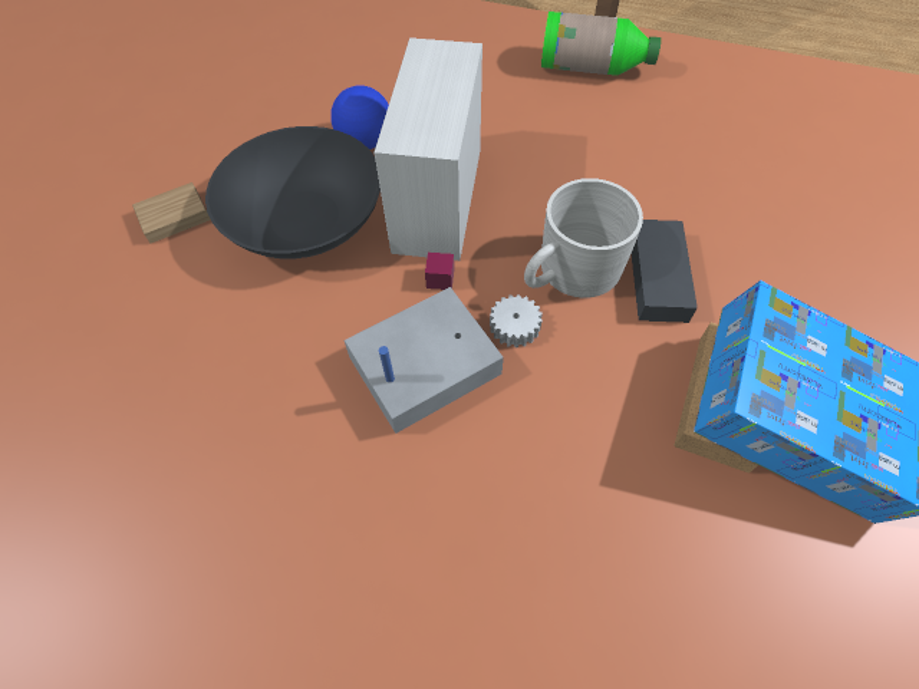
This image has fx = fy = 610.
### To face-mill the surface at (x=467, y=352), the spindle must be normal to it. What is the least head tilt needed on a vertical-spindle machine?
0°.

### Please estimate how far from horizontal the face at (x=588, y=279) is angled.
87°.

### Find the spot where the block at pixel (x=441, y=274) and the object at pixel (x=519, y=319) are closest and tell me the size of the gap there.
4.9 centimetres.

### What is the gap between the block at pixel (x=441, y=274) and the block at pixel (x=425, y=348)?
1.8 centimetres.

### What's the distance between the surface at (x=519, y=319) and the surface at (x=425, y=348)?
9.2 centimetres.

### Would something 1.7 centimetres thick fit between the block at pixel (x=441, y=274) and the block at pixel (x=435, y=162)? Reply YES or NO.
NO.

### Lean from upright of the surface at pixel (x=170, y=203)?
90°.

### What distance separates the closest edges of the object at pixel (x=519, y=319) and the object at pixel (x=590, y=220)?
0.9 centimetres.

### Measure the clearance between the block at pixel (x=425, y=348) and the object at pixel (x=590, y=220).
5.9 centimetres.

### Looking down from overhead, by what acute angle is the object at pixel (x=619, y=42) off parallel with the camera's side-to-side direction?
11°.

